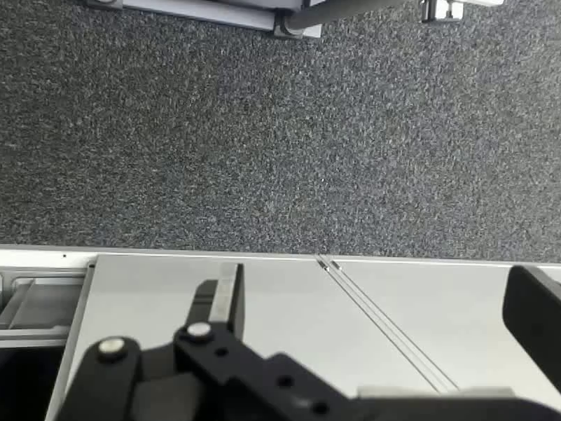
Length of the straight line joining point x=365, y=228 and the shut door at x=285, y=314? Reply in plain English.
Around 1.9 feet, point to point.

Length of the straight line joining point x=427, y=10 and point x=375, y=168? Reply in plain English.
Around 2.8 feet, point to point.

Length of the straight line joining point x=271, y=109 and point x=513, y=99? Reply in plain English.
Around 2.7 feet, point to point.

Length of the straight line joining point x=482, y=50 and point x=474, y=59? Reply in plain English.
Around 0.1 feet, point to point.

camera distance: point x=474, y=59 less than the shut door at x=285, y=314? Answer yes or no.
No

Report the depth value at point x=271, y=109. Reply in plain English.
Depth: 4.6 feet.

